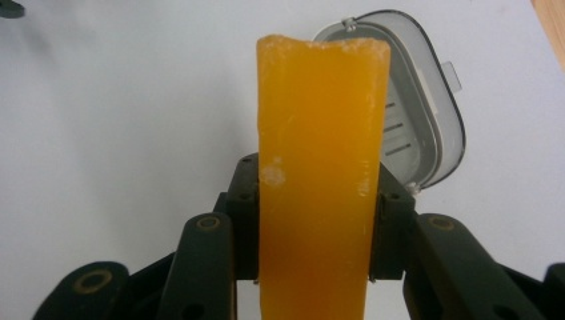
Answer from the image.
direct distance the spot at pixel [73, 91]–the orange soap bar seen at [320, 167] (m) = 0.235
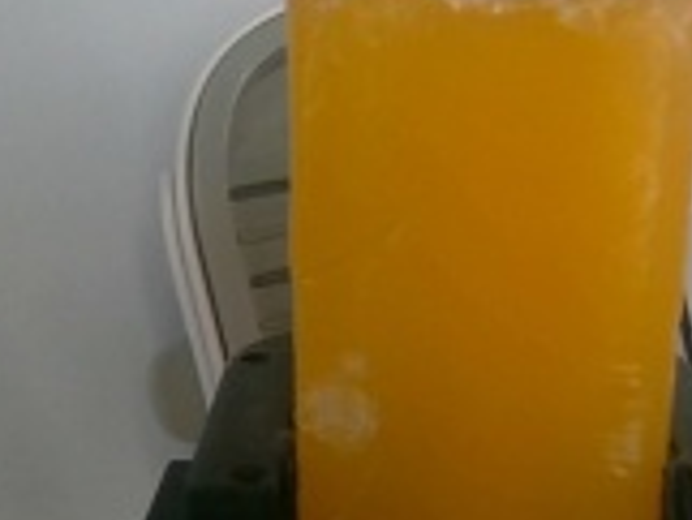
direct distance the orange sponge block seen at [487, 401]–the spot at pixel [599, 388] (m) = 0.009
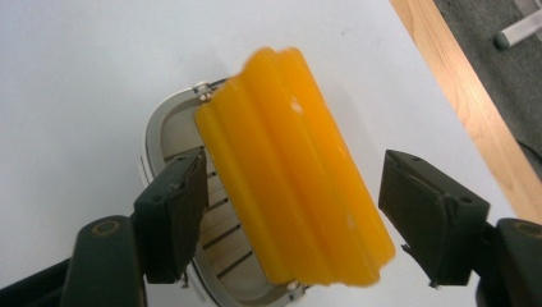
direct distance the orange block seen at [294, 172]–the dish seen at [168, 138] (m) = 0.076
